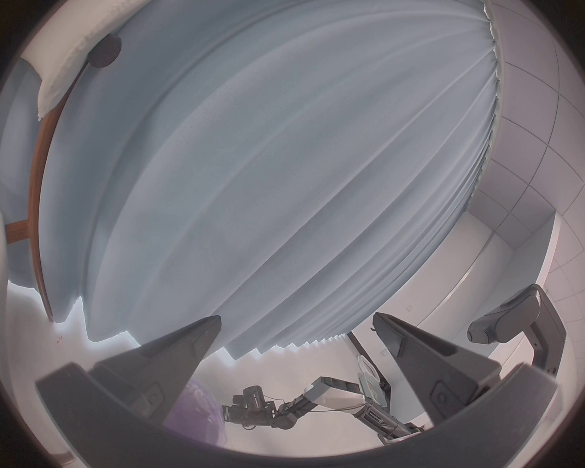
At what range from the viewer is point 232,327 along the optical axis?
1.459 ft

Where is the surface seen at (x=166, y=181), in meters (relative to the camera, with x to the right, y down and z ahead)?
(-0.166, -0.070, 0.177)

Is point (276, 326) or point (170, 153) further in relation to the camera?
point (276, 326)

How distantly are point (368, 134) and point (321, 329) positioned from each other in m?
1.179

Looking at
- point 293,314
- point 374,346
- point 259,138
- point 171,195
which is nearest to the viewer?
point 171,195

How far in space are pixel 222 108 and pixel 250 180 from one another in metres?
0.128

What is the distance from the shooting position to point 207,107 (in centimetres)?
14.3

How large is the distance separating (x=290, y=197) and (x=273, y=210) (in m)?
0.035

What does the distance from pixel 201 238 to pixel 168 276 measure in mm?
142

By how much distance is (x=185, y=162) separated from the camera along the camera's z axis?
181mm

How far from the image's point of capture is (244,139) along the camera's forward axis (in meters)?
0.224

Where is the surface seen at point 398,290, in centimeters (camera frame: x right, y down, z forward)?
(156.2, 83.1, 206.2)

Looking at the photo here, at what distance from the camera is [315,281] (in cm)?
57.4

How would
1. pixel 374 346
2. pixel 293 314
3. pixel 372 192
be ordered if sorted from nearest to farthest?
pixel 372 192
pixel 293 314
pixel 374 346

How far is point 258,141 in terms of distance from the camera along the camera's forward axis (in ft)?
0.809

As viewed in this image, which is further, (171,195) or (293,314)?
(293,314)

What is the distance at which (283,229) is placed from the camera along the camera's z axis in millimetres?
275

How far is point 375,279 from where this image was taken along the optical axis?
2.900 feet

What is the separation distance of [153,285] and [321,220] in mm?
452

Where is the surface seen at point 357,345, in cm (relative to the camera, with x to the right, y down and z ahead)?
(98.0, 168.3, 206.5)

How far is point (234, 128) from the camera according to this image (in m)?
0.196

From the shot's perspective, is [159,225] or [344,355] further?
[344,355]

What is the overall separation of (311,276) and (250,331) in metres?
0.418
